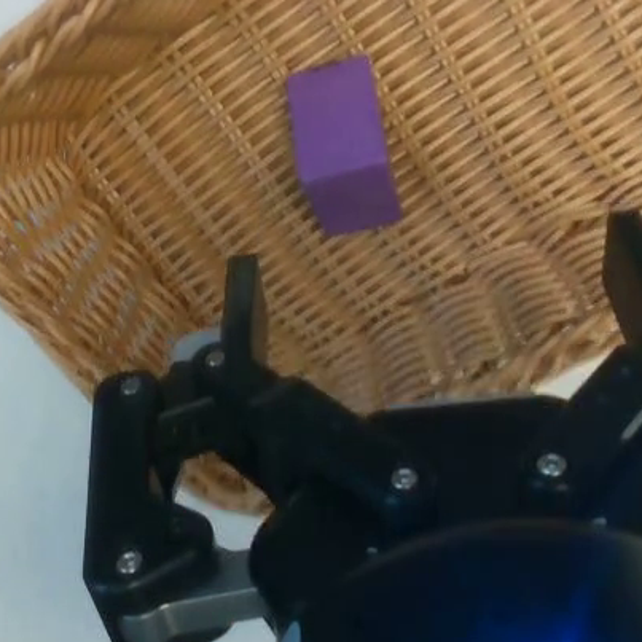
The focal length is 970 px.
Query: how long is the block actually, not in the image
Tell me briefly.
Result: About 2.3 inches.
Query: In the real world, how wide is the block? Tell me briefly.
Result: About 1.2 inches.
